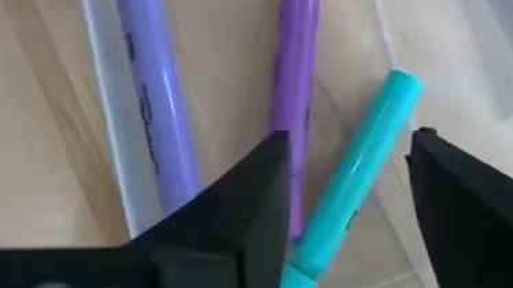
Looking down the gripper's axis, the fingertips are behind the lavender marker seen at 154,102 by 7.0 cm.
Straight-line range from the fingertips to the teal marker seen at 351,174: 9.0 cm.
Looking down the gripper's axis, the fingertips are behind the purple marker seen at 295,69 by 8.9 cm.
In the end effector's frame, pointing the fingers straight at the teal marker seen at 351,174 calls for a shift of 0.5 cm right and 5.1 cm down.
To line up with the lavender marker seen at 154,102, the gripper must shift left.
